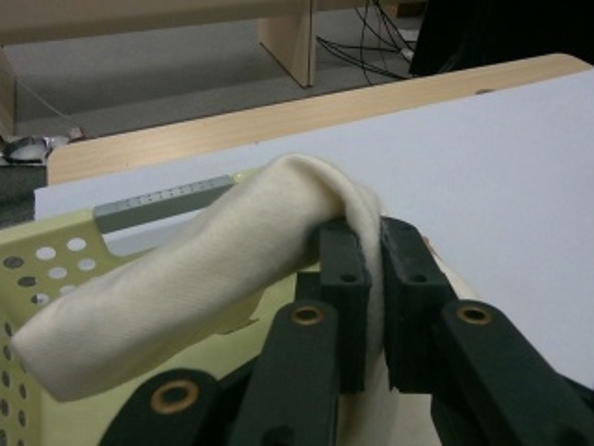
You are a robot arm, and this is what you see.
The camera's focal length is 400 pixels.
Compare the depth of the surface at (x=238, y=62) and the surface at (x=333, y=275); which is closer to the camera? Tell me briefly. Going with the surface at (x=333, y=275).
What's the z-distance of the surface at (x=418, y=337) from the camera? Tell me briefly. About 3.0 in.
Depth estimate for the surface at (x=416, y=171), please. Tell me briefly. Estimated at 15.3 in.
